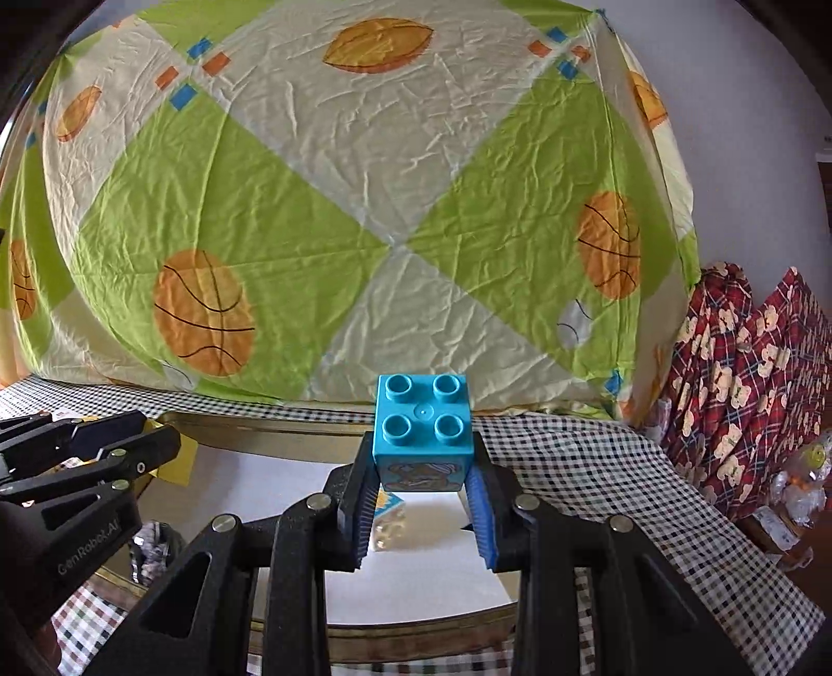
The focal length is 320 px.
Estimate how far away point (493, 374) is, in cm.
40.7
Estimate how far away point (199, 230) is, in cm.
29.5
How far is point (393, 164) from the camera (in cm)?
32.1
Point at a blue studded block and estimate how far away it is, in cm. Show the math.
Pixel: (422, 433)
Edges: (374, 433), (472, 433)
Span in pixels = 472 - 374 = 98 px
True span ≈ 3.1 cm
Distance = focal length * true span / span in pixels = 320 * 3.1 / 98 = 10.1 cm
